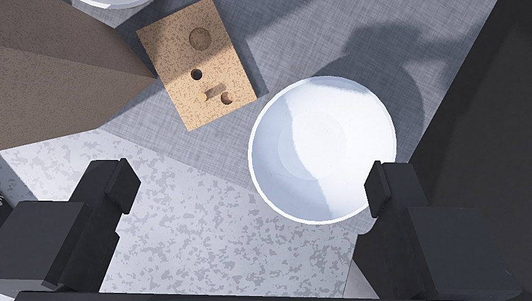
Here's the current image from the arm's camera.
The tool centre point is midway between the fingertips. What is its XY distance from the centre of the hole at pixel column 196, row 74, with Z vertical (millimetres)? 65
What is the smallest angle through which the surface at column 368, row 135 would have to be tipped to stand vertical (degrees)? 37
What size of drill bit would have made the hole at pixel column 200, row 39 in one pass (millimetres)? 19
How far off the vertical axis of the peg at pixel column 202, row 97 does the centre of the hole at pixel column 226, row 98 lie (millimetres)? 19
